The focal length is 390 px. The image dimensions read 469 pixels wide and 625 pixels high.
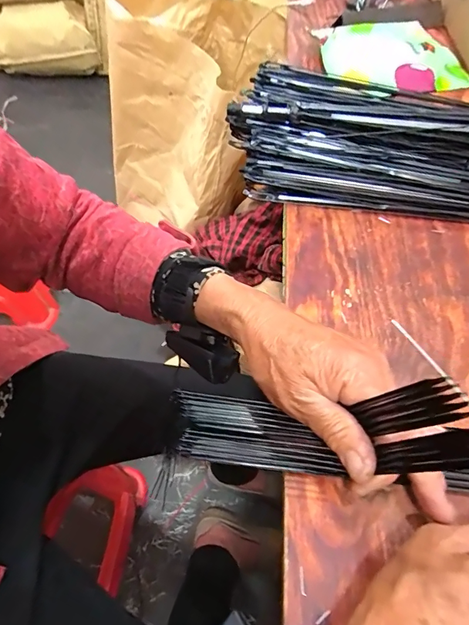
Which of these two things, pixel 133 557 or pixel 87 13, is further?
pixel 87 13

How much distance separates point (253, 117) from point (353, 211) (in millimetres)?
153

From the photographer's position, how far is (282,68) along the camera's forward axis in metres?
0.465

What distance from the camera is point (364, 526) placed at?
0.765 ft

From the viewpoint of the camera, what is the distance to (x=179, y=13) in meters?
0.820

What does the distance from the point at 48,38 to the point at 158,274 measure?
257.0cm

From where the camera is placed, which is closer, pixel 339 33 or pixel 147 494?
pixel 339 33

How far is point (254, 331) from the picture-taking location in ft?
0.849

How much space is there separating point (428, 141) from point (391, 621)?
42.2 centimetres

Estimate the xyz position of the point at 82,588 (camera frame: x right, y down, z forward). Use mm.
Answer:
(-172, 314, 427)

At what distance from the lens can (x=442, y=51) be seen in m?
0.591

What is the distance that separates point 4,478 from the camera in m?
0.439

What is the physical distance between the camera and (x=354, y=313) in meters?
0.333

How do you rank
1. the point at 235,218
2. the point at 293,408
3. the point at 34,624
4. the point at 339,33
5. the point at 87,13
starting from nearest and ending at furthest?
the point at 293,408
the point at 34,624
the point at 339,33
the point at 235,218
the point at 87,13

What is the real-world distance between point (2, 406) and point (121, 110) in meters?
0.691

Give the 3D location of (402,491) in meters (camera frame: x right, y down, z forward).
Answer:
(0.109, 0.117, 0.246)

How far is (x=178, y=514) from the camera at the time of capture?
0.918 m

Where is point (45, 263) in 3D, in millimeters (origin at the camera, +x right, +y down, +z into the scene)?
(-160, -40, 338)

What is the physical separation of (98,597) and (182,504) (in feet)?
1.721

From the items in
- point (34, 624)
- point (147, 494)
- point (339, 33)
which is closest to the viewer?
point (34, 624)

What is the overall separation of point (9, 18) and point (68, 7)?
33.5 cm

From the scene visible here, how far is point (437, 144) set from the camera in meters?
0.416

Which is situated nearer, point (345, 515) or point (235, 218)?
point (345, 515)
